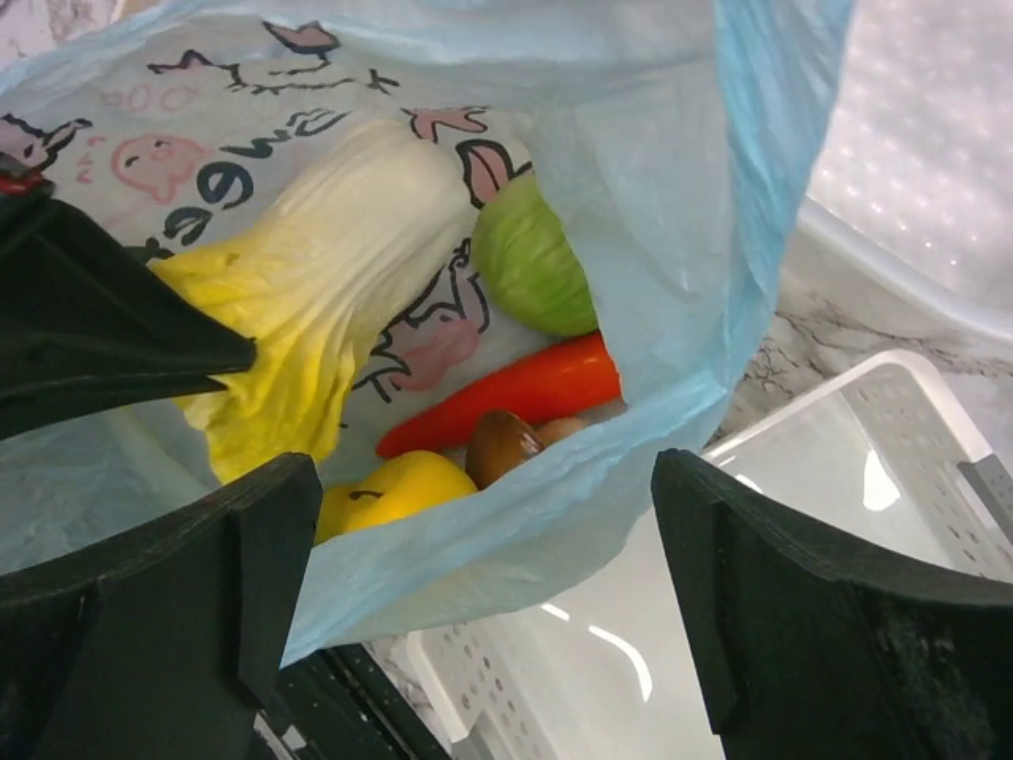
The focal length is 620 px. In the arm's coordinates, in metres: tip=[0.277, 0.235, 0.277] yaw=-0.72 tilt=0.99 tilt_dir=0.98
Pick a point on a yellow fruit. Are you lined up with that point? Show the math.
Yellow fruit: at (417, 482)
Where the gripper would land, going straight down: (575, 455)
Gap right in the picture ≈ -0.074 m
Gap up in the picture ≈ -0.013 m
Picture right, in the arm's axes = (cos(yaw), sin(yaw)) = (cos(-0.72), sin(-0.72)) = (0.752, -0.659)
Picture up, in the arm's axes = (-sin(yaw), cos(yaw)) = (0.659, 0.752)
Move = gap right × picture right + gap up × picture up = -0.074 × (0.752, -0.659) + (-0.013) × (0.659, 0.752) = (-0.064, 0.039) m
Target = tip + move = (0.277, 0.235) + (-0.064, 0.039) = (0.213, 0.274) m
Distance to move = √((-0.064)² + 0.039²) = 0.075 m
Lined up (within 0.02 m)? 0.075 ≥ 0.02, so no
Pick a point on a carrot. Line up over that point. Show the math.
Carrot: at (567, 379)
Where the gripper would land, going straight down: (575, 455)
Gap right in the picture ≈ -0.001 m
Gap up in the picture ≈ 0.045 m
Picture right, in the arm's axes = (cos(yaw), sin(yaw)) = (cos(-0.72), sin(-0.72)) = (0.752, -0.659)
Picture up, in the arm's axes = (-sin(yaw), cos(yaw)) = (0.659, 0.752)
Move = gap right × picture right + gap up × picture up = -0.001 × (0.752, -0.659) + 0.045 × (0.659, 0.752) = (0.029, 0.034) m
Target = tip + move = (0.277, 0.235) + (0.029, 0.034) = (0.306, 0.269) m
Distance to move = √(0.029² + 0.034²) = 0.045 m
Lined up to begin with (within 0.02 m)? 0.045 ≥ 0.02, so no
